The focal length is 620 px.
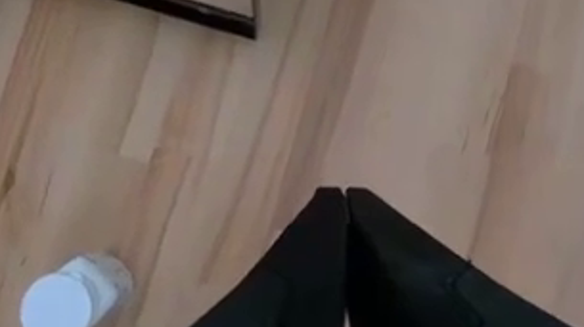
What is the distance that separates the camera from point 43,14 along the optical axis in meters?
0.44

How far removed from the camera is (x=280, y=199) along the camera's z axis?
1.426 feet

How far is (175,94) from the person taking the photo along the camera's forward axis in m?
0.44

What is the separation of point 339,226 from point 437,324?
2.7 centimetres

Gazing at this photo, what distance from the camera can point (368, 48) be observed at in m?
0.44

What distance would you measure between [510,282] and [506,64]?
0.16 meters

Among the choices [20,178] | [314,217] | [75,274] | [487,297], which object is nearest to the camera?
[487,297]

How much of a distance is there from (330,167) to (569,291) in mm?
189

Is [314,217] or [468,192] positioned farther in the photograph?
[468,192]

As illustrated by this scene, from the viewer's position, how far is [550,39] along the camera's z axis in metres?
0.45

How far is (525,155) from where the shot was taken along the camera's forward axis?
44.4cm

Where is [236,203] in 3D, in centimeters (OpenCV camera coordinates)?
(-3.8, 2.7, 43.3)

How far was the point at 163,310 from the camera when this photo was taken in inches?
16.78

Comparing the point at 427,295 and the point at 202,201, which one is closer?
the point at 427,295

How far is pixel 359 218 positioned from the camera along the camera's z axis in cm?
9.3

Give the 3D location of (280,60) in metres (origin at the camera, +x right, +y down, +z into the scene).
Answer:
(-0.008, -0.075, 0.441)

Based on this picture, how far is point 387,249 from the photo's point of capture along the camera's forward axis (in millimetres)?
82

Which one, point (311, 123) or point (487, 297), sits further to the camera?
point (311, 123)

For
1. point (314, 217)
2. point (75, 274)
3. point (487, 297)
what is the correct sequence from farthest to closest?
point (75, 274) → point (314, 217) → point (487, 297)

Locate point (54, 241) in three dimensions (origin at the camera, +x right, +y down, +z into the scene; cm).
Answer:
(-16.1, 5.3, 42.6)

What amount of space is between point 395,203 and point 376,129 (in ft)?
0.18

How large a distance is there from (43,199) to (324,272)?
15.52 inches

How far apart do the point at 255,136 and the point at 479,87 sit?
0.17 m
